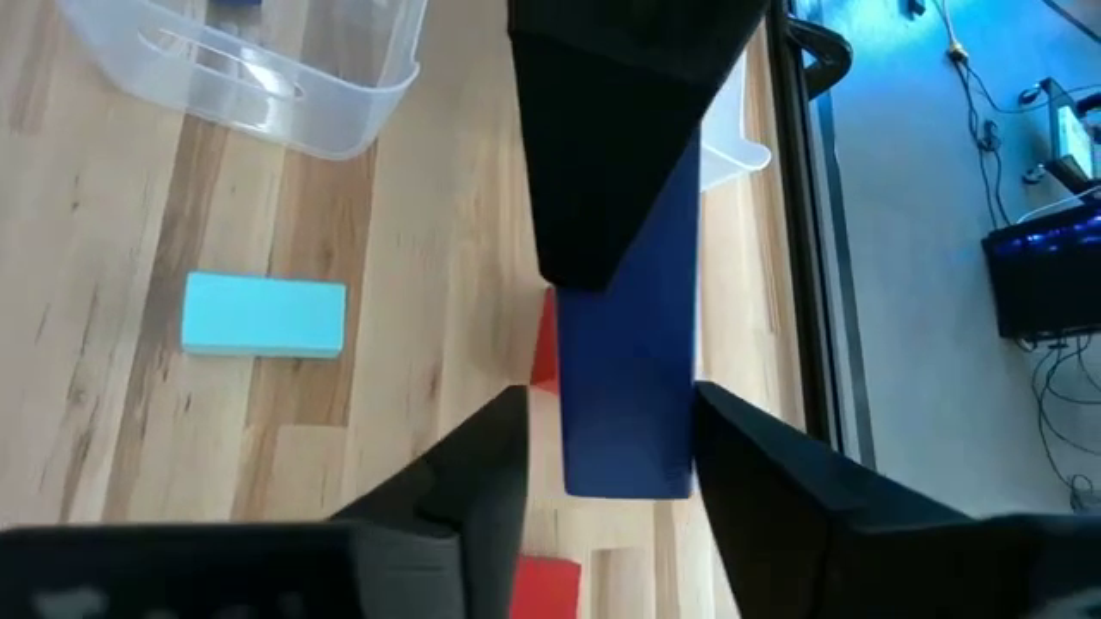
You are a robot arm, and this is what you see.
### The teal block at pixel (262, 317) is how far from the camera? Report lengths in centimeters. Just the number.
23.1

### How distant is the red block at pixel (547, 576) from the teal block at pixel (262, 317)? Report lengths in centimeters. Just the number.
18.3

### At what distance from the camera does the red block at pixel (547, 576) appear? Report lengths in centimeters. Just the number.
27.9

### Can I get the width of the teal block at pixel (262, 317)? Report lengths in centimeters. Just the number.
3.2

